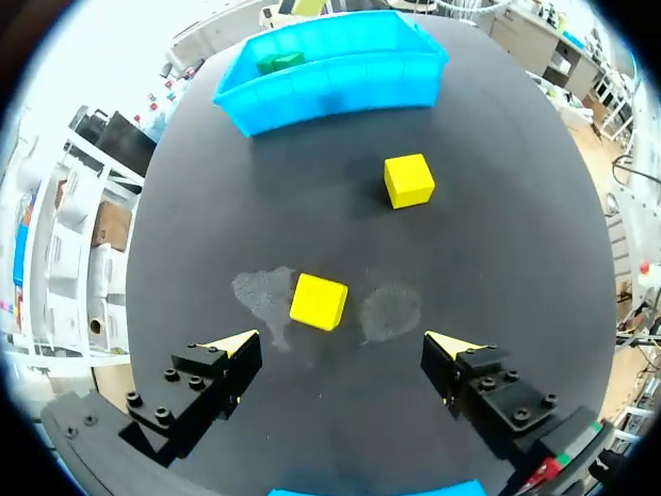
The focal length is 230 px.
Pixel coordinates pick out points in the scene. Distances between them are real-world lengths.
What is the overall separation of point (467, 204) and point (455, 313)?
0.093m

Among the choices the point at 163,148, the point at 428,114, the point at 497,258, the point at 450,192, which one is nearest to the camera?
the point at 497,258

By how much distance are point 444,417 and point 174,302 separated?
0.934ft

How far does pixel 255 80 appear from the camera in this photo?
153mm

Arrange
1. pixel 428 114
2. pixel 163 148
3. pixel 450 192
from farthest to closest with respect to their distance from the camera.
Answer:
1. pixel 163 148
2. pixel 428 114
3. pixel 450 192

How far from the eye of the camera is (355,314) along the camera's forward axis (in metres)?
0.163

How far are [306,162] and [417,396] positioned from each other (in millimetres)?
227

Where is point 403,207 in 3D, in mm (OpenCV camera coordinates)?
(60, -34, 176)

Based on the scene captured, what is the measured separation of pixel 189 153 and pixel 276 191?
0.586ft

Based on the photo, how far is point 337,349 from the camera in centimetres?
15.9

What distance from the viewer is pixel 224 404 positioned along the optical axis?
62mm

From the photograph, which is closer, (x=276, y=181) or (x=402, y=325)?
(x=402, y=325)

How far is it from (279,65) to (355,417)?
400mm

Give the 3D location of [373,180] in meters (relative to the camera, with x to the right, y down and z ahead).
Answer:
(0.037, -0.059, 0.187)

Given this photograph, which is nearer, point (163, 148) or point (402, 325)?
point (402, 325)

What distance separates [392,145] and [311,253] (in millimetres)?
127

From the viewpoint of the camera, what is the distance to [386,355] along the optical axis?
5.94 inches

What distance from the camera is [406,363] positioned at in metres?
0.147

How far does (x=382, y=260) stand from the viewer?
0.169 metres

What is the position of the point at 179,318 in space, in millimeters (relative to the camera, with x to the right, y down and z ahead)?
(-162, 74, 192)

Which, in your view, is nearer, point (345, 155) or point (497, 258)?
point (497, 258)

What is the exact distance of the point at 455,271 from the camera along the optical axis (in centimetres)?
15.6

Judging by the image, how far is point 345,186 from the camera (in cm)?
19.1
